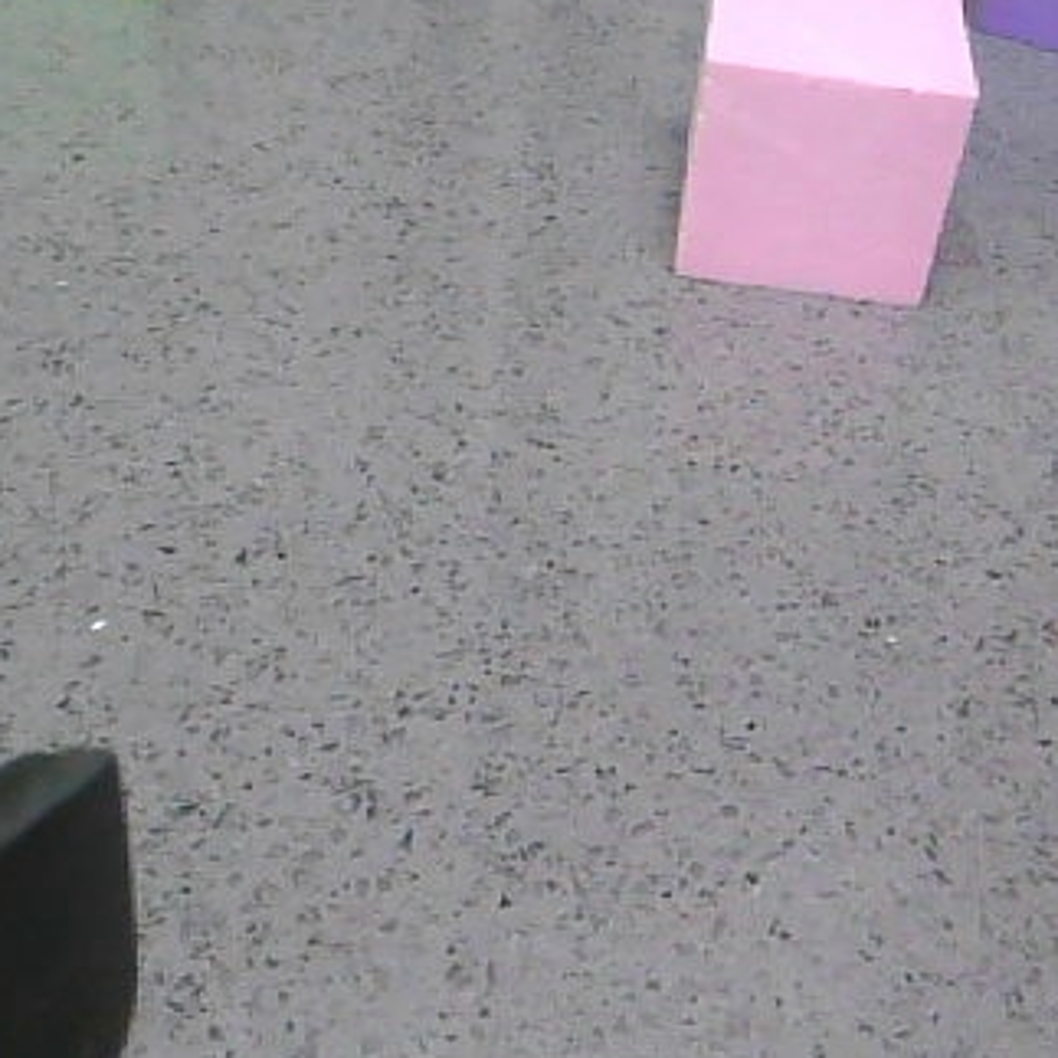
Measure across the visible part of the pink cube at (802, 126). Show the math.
Physical span ≈ 6.2 cm
Opposite edges: (696, 112), (962, 147)
Span in pixels = √((962 - 696)² + (147 - 112)²) = 268 px
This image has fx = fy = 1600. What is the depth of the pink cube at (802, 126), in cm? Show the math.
Distance from the camera = focal length × physical span / span in pixels = 1600 × 6.2 / 268 = 37.0 cm
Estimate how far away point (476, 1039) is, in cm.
24.2
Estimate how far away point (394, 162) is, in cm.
41.9
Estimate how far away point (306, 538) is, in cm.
31.4
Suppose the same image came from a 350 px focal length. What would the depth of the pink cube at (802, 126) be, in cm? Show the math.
Distance from the camera = focal length × physical span / span in pixels = 350 × 6.2 / 268 = 8.1 cm
